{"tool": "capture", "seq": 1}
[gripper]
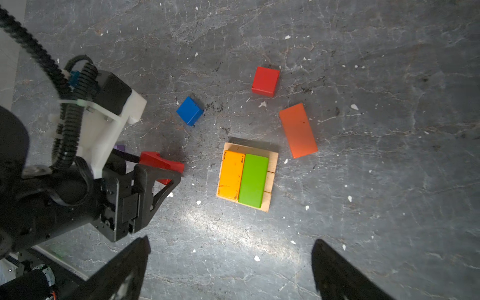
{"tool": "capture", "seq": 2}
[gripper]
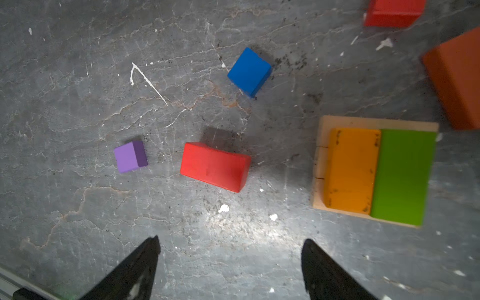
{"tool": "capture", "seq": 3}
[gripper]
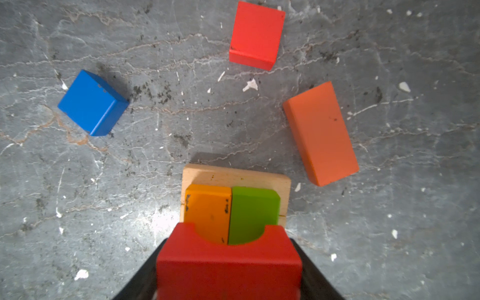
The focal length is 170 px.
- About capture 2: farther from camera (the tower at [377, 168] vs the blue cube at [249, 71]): The blue cube
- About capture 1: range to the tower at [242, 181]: 21.5 cm
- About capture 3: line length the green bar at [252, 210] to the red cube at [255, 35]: 10.2 cm
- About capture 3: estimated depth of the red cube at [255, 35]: 10.5 cm
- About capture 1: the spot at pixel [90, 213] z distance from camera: 16.6 cm
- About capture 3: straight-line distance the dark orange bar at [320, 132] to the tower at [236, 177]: 6.3 cm
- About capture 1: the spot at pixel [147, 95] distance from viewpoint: 29.5 cm
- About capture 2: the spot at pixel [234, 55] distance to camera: 17.1 cm
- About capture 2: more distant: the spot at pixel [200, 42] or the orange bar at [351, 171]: The spot at pixel [200, 42]
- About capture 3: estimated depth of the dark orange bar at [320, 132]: 11.1 cm
